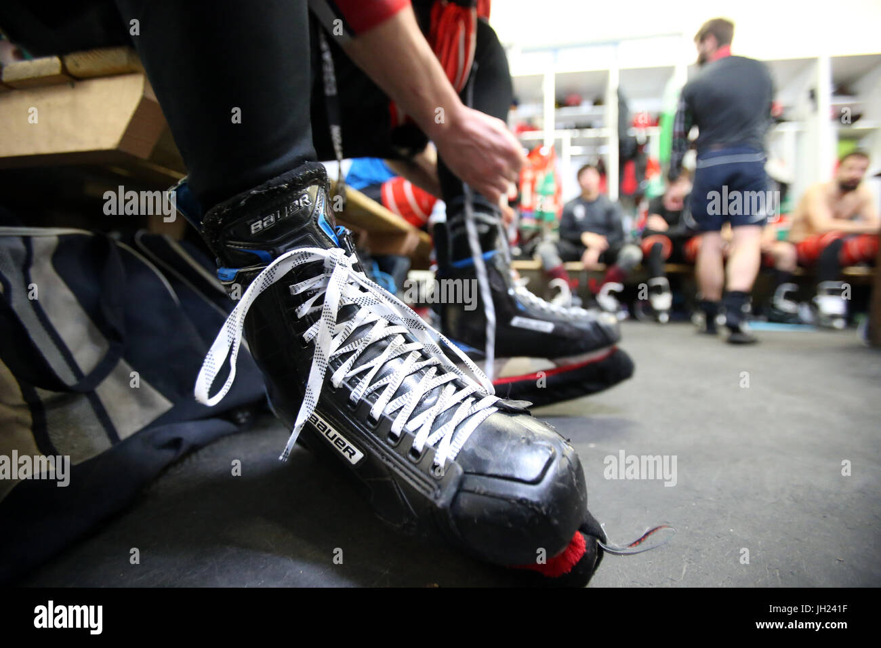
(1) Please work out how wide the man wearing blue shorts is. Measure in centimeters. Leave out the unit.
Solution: 52
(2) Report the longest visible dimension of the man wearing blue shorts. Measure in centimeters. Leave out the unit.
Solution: 180
